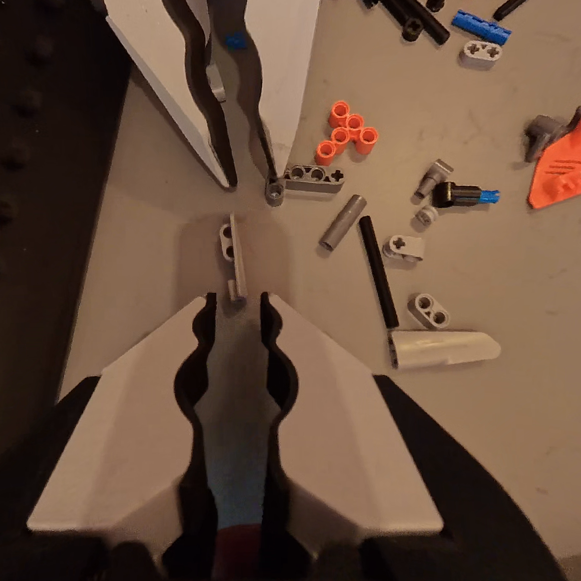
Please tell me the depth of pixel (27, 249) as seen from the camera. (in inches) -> About 5.6 inches
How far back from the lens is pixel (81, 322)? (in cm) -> About 15.8 centimeters
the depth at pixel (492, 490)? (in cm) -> About 7.1 centimeters
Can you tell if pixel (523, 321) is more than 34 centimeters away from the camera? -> No
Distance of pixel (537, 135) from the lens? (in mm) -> About 186 millimeters
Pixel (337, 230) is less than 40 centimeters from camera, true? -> Yes
